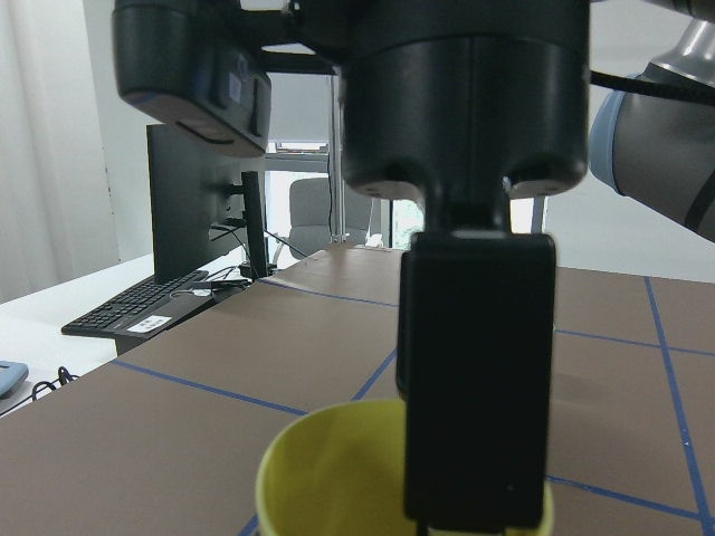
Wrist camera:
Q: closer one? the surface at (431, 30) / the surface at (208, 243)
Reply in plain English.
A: That's the surface at (431, 30).
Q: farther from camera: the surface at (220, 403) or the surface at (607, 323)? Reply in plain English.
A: It's the surface at (607, 323).
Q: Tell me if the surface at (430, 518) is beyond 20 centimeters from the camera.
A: No
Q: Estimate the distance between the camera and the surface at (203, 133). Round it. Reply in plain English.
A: I'd say 19 centimeters.
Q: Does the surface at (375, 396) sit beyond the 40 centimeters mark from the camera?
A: Yes
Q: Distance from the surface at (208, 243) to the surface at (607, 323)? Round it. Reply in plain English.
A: Looks like 84 centimeters.
